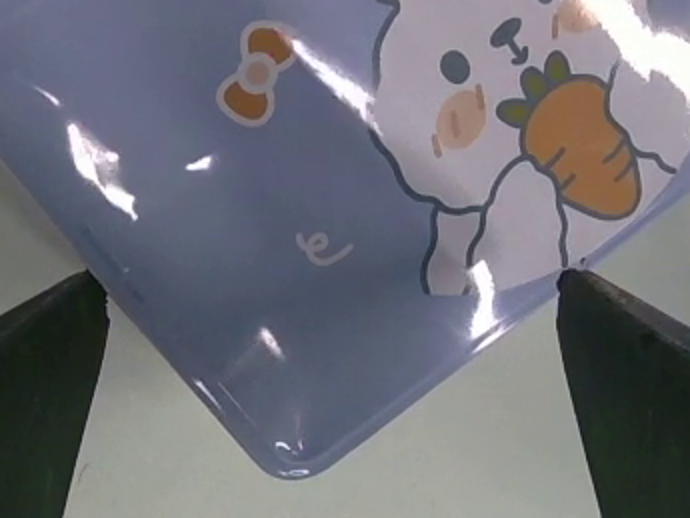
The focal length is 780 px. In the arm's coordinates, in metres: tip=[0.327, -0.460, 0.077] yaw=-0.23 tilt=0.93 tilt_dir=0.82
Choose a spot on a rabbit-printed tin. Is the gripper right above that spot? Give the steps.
Rabbit-printed tin: at (457, 7)
Going straight down, the gripper lands at: (316, 281)
Offset right in the picture ≈ 0.026 m
Offset up in the picture ≈ 0.052 m
Picture right, in the arm's axes = (cos(yaw), sin(yaw)) = (cos(-0.23), sin(-0.23)) = (0.974, -0.228)
Picture up, in the arm's axes = (-sin(yaw), cos(yaw)) = (0.228, 0.974)
Move = offset right × picture right + offset up × picture up = 0.026 × (0.974, -0.228) + 0.052 × (0.228, 0.974) = (0.037, 0.045) m
Target = tip + move = (0.327, -0.460) + (0.037, 0.045) = (0.364, -0.415) m
Length of the move = √(0.037² + 0.045²) = 0.058 m
Lined up (within 0.02 m)? 0.058 ≥ 0.02, so no
